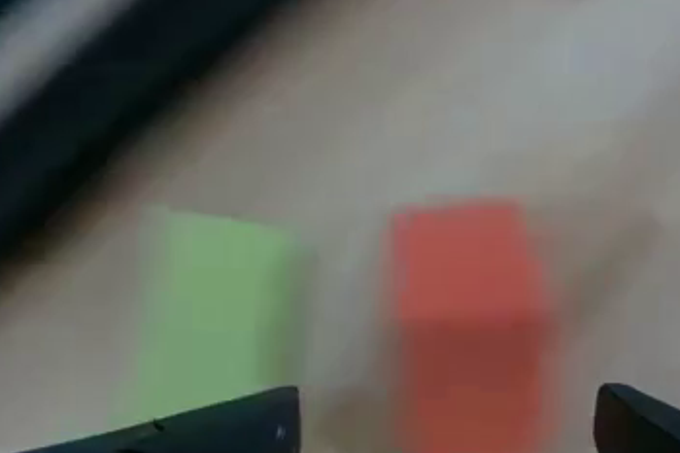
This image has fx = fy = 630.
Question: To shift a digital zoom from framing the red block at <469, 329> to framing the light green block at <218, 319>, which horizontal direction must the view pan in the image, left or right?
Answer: left

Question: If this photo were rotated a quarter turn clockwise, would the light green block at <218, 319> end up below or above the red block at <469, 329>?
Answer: above

